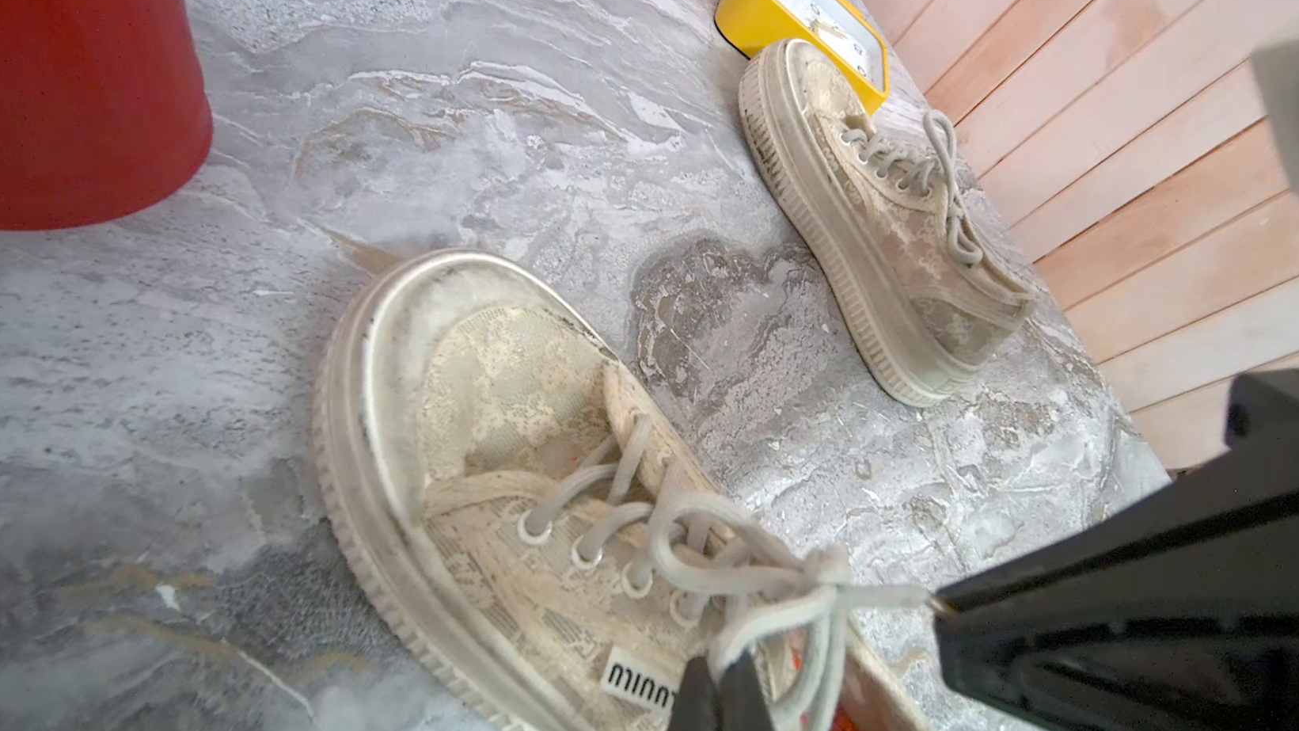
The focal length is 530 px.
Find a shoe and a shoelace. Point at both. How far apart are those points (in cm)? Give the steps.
Shoe: pixel (930, 297), depth ≈ 29.9 cm
Shoelace: pixel (893, 155), depth ≈ 32.2 cm
Difference across the image ≈ 8.4 cm
Depth difference = 32.2 − 29.9 = 2.3 cm
Straight-line distance = √(difference across the image² + depth difference²) = √(8.4² + 2.3²) = 8.7 cm
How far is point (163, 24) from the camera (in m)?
0.142
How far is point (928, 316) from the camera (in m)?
0.302
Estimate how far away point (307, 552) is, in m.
0.155
